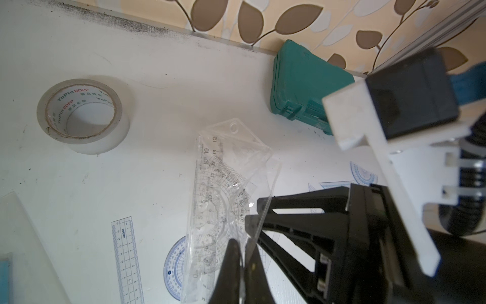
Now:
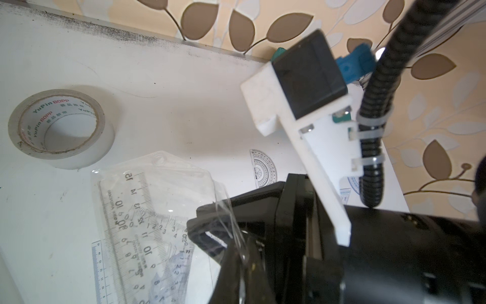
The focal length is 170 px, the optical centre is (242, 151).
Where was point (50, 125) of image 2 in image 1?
[71, 112]
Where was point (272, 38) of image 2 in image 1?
[281, 30]
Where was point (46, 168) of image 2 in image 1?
[68, 152]
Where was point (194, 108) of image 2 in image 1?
[203, 99]
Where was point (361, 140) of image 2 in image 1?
moved
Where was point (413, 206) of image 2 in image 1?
hidden
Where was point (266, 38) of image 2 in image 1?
[275, 30]
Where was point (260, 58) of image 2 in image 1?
[268, 50]
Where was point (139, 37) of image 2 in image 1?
[150, 28]
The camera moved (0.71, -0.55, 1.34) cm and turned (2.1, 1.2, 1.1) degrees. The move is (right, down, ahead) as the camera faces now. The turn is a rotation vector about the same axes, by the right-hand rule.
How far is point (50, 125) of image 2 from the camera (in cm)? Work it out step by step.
Same point in image 1: (71, 112)
Lens distortion: small
Without the rotation = (71, 112) rotated by (-2.1, -1.2, -1.1) degrees = (64, 121)
Disparity in x = 64 - 50 = 14 px
Pixels from centre = 64 - 242 = -178 px
Depth = (focal length * move right - pixels from centre * move ahead) / disparity = (170 * 0.71 - (-178) * 1.34) / 14 = (120.7 - (-238.52)) / 14 = 359.22 / 14 = 25.7 cm
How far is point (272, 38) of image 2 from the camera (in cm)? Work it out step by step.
Same point in image 1: (281, 30)
Lens distortion: small, but non-square pixels can throw off triangulation
Depth by eye: about 45.7 cm
